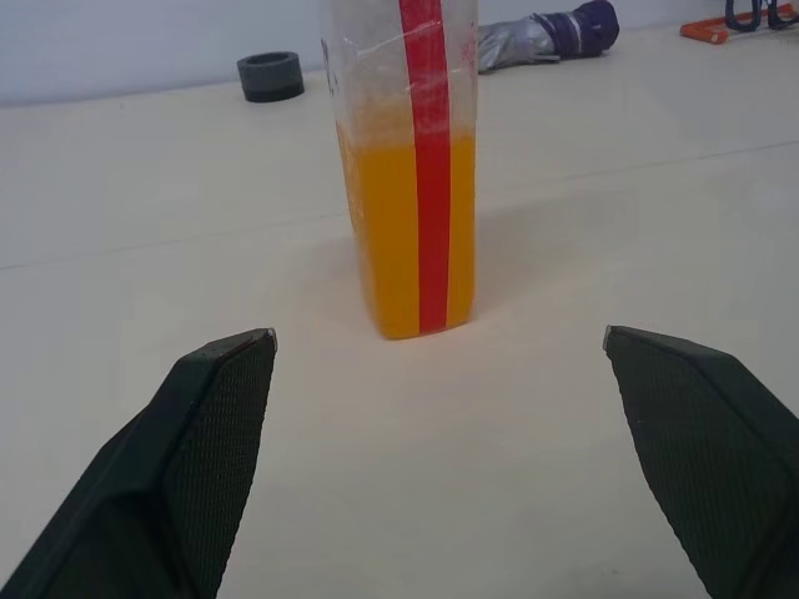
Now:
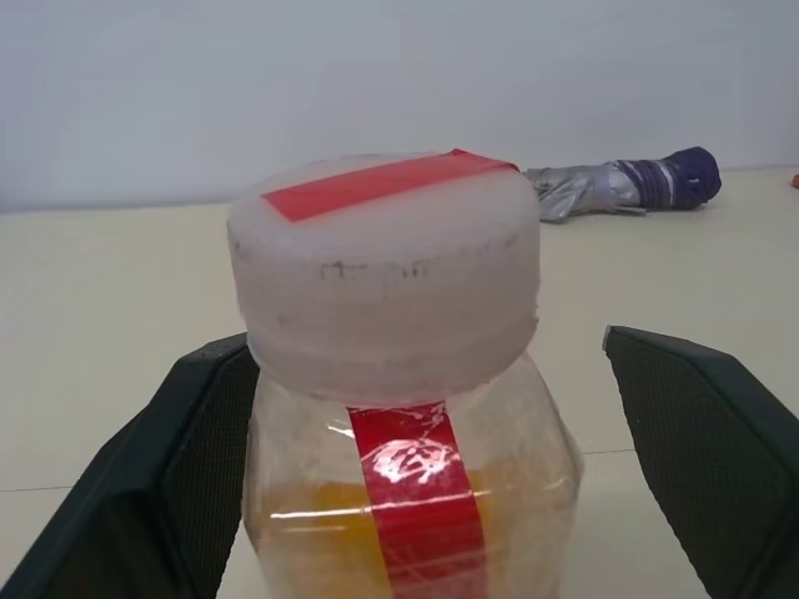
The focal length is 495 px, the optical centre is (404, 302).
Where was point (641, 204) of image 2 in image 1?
[555, 51]
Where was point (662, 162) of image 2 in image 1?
[571, 14]
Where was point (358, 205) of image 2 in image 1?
out of view
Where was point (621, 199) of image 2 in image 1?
[538, 47]
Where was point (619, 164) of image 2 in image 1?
[535, 17]
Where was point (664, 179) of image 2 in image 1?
[573, 27]
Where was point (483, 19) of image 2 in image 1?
out of view
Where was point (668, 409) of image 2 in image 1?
on the gripper
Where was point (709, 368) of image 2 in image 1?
on the gripper
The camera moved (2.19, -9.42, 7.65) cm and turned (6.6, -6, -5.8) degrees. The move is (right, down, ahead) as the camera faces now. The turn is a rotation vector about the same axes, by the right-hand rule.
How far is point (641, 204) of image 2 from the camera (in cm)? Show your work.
Match in image 1: (555, 51)
Lens distortion: small
Corrected for the turn = (555, 51) rotated by (-6.6, 6, 5.8) degrees = (627, 129)
Shift in y = 129 - 204 = -75 px
Pixels from centre = 129 - 302 = -173 px
Depth = (focal length * move down - pixels from centre * move ahead) / shift = (495 * (-9.42) - (-173) * 7.65) / (-75) = (-4662.9 - (-1323.45)) / (-75) = -3339.45 / (-75) = 44.5 cm
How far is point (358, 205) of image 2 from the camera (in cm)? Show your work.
Match in image 1: out of view, so can't triangulate
Depth ≈ 6.3 cm
